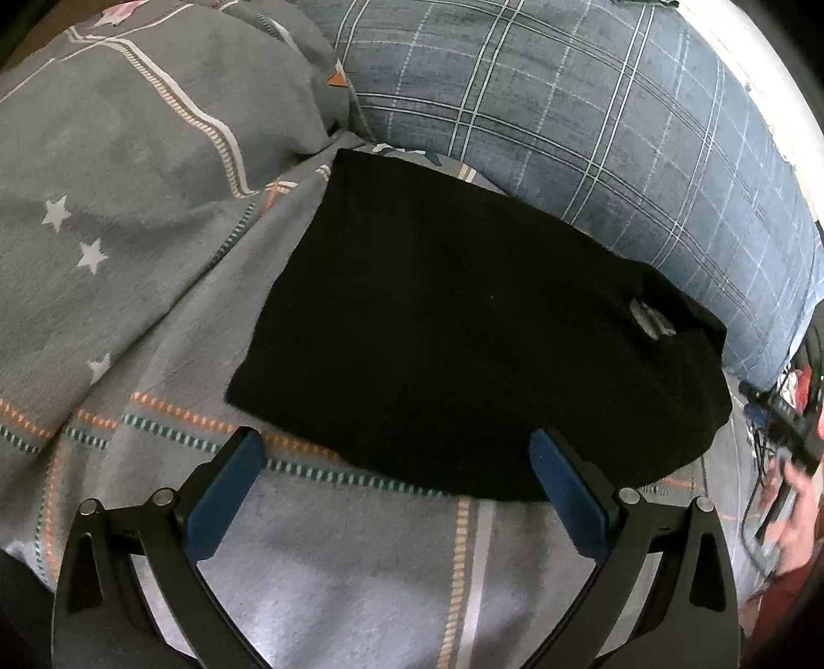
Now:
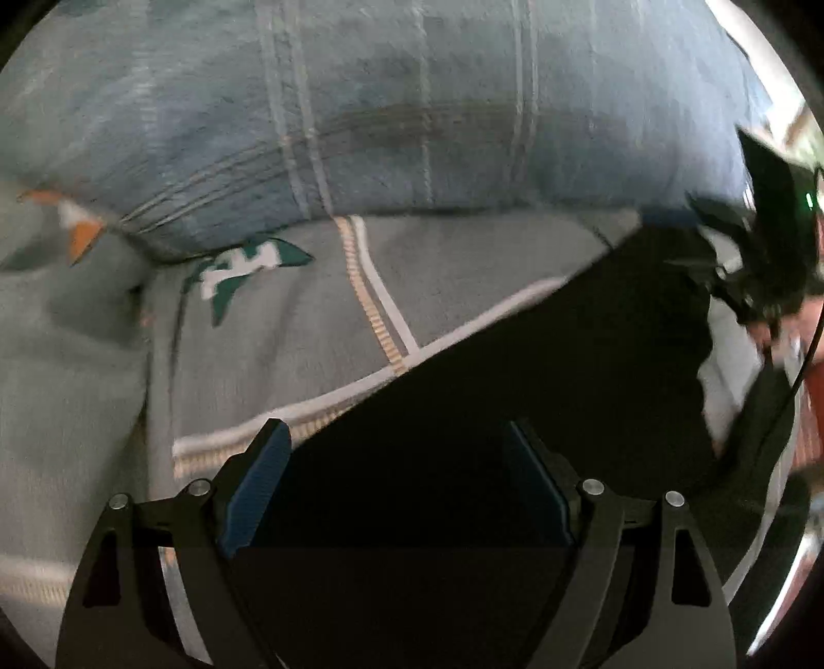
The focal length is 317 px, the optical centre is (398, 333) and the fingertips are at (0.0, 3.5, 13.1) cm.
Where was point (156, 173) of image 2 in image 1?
[393, 84]
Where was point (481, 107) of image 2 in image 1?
[567, 151]
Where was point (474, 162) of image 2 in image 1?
[552, 181]
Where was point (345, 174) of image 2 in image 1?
[480, 143]
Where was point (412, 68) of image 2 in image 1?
[539, 111]
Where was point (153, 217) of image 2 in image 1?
[373, 102]
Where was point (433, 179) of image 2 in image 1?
[525, 175]
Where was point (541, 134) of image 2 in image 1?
[600, 186]
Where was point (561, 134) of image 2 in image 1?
[615, 194]
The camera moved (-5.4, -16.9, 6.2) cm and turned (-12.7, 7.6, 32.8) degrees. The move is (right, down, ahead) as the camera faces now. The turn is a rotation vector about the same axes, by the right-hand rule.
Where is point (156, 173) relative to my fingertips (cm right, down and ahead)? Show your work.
Match in image 1: (393, 84)
Lens distortion: too large to triangulate
Depth: about 12.5 cm
Right of the camera: about -14.0 cm
Down from the camera: about -9.3 cm
From the fingertips = (right, down, depth) - fingertips = (-14.0, -9.3, 12.5) - (0.0, 3.5, 13.1) = (-14.0, -12.8, -0.6) cm
Would the fingertips close on that exact spot? no
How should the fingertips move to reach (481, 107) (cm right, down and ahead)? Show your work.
Match in image 1: (567, 151)
Lens distortion: too large to triangulate
Depth: about 16.3 cm
Right of the camera: about 5.4 cm
Down from the camera: about -14.8 cm
From the fingertips = (right, down, depth) - fingertips = (5.4, -14.8, 16.3) - (0.0, 3.5, 13.1) = (5.4, -18.3, 3.2) cm
Would the fingertips close on that exact spot? no
